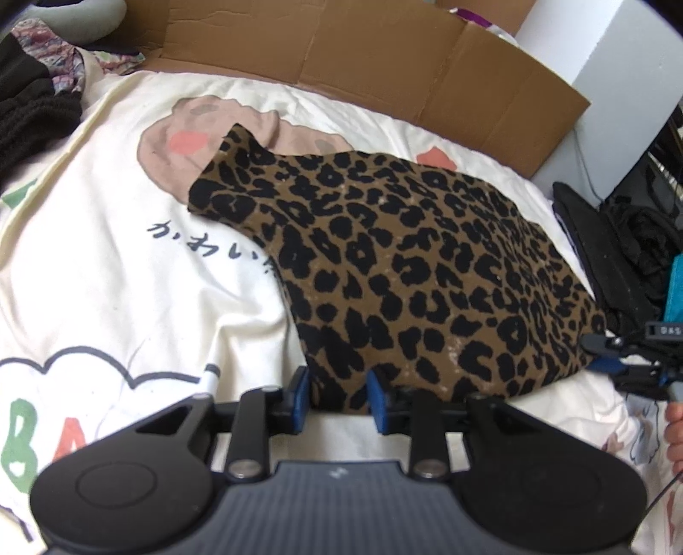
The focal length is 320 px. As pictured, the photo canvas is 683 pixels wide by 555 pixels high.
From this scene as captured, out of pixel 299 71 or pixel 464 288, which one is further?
pixel 299 71

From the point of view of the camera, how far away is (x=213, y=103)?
0.28 m

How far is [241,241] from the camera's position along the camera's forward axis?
0.18m

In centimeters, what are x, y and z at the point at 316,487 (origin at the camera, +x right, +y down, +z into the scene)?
(-0.5, 3.7, 5.5)

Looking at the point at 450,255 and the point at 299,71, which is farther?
the point at 299,71

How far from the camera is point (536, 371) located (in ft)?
0.63

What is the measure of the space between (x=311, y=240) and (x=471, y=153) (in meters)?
0.36

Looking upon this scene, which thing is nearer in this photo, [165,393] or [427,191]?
[165,393]

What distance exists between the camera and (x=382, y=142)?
13.63 inches

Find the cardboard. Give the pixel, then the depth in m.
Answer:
(384, 56), 0.381 m

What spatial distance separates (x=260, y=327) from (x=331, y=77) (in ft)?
1.55

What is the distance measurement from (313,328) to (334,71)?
47.0 cm

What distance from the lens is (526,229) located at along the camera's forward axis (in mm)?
307

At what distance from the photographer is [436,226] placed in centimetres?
22.8

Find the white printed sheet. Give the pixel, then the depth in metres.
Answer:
[127,278], 0.138 metres

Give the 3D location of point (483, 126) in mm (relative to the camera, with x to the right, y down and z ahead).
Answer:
(242, -301, 440)

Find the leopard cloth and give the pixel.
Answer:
(418, 273)

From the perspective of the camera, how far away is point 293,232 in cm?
19.0

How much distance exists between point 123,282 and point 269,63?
48.9 cm

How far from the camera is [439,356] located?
181 mm
